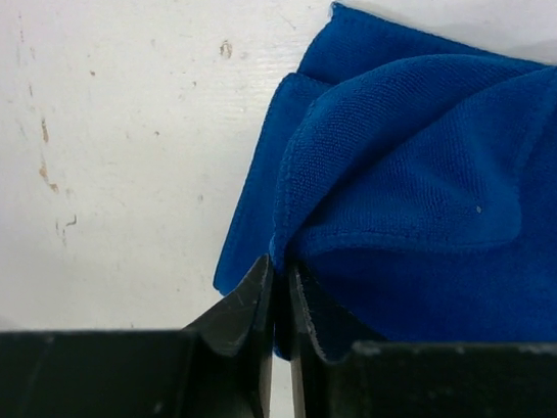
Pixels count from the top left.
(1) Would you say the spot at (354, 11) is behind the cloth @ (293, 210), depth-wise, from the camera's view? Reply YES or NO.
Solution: YES.
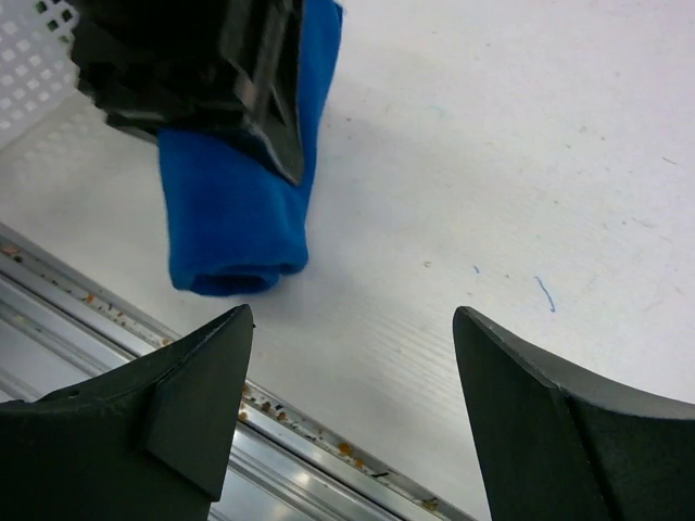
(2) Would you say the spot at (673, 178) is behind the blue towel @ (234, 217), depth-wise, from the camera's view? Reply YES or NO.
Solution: YES.
